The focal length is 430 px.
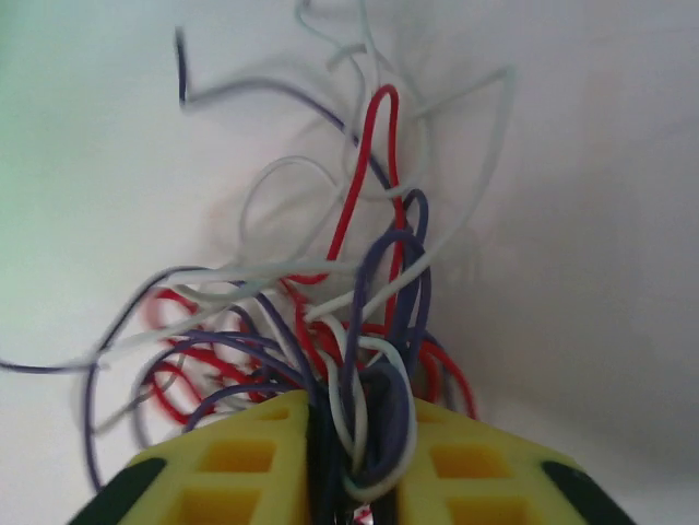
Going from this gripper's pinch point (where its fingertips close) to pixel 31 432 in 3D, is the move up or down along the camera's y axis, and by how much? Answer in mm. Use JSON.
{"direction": "down", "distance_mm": 41}

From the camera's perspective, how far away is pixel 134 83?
0.475 ft

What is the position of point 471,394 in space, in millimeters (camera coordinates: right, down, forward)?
(30, 32, 104)

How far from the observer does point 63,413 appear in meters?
0.176

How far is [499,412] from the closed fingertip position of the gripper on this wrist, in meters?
0.036

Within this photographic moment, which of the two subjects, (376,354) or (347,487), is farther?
(376,354)

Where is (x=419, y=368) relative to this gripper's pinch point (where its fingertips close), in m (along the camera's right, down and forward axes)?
(0.017, -0.007, 0.013)

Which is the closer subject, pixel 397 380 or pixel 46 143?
pixel 397 380

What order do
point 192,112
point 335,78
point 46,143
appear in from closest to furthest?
point 335,78, point 192,112, point 46,143

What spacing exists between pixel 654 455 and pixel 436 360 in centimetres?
4.8

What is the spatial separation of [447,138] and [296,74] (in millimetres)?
47

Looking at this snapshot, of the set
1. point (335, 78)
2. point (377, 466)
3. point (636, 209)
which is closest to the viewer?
point (377, 466)

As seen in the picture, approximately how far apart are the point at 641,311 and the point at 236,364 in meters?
0.107

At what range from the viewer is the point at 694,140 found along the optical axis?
82 mm

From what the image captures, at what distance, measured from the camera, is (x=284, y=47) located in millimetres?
119

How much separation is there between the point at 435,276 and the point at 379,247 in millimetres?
16

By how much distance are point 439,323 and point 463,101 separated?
0.175ft

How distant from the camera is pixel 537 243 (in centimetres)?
9.6

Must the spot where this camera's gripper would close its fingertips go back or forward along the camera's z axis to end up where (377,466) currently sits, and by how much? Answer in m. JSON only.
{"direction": "back", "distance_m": 0.028}

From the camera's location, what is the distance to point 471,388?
0.104 m

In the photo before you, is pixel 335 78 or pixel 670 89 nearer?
pixel 670 89

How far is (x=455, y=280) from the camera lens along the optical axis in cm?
10.4

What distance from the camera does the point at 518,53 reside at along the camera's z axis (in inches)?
3.72

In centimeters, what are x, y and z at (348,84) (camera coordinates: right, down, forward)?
(0.0, -4.6, 11.2)

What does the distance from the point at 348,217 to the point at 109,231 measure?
0.097 meters

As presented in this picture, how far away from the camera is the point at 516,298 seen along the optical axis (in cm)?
9.8

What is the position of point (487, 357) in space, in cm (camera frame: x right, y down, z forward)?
(3.3, 2.2, 10.2)
